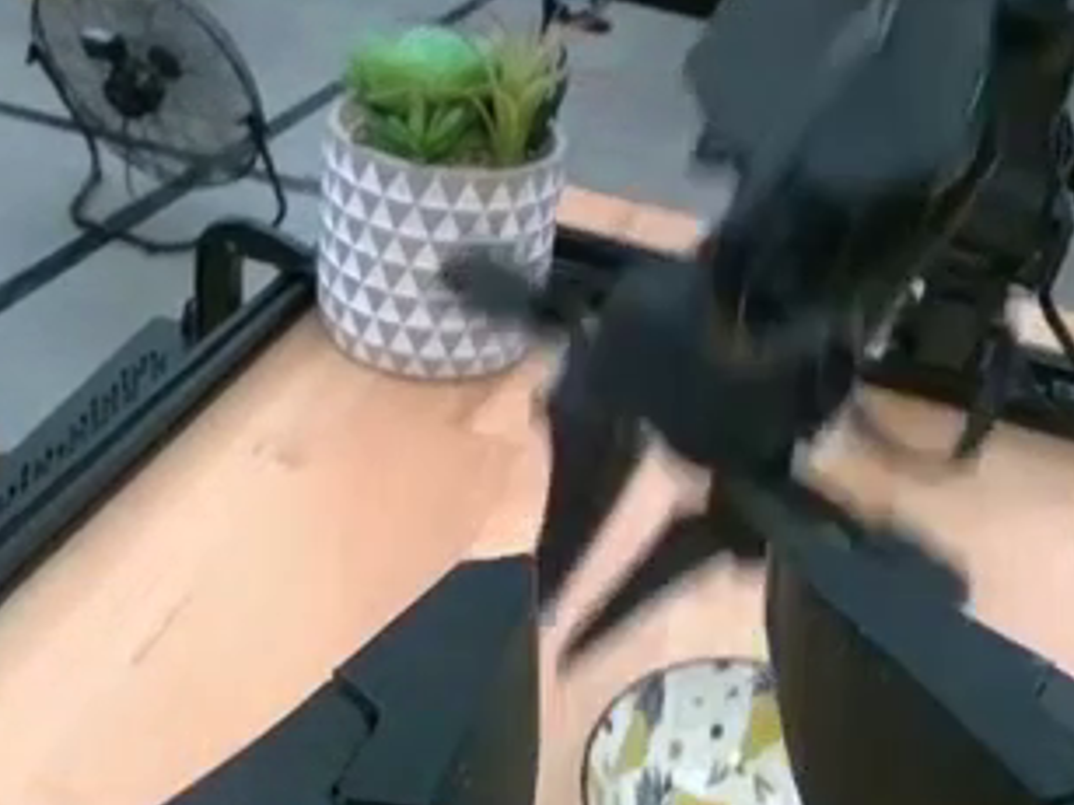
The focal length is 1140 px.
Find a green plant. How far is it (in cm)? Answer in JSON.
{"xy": [453, 92], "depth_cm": 57.8}
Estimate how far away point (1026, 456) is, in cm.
64.4
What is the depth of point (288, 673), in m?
0.441
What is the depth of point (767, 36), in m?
0.257
